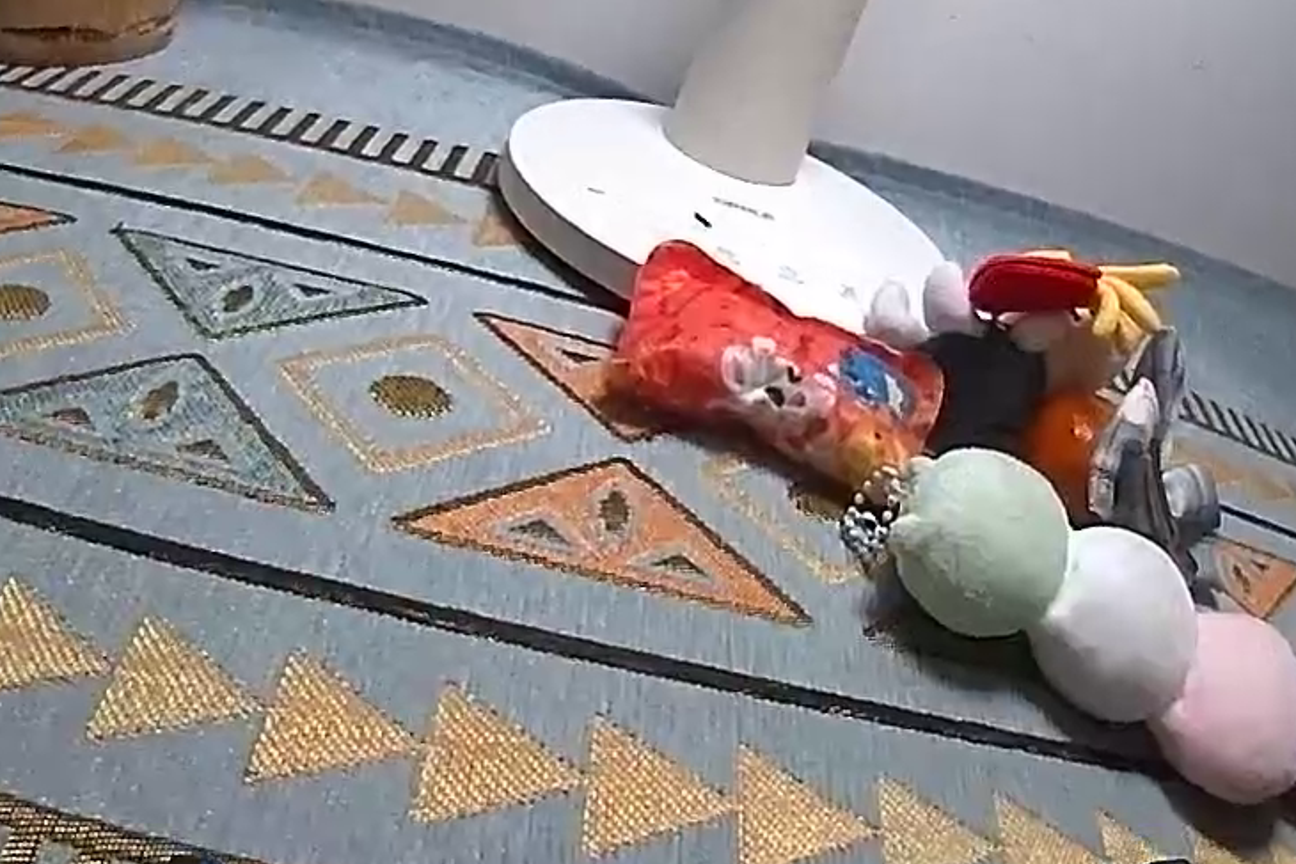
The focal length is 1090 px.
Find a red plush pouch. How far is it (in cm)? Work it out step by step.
Pixel: (707, 348)
Endpoints: (628, 310), (927, 432)
Size in pixels = √((927 - 628)² + (432 - 310)²) = 323 px
Real size ≈ 8.2 cm
Distance from the camera = focal length · real size / size in pixels = 1090 · 8.2 / 323 = 27.7 cm
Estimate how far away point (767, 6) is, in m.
0.328
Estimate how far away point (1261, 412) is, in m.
0.438
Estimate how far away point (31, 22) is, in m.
0.298
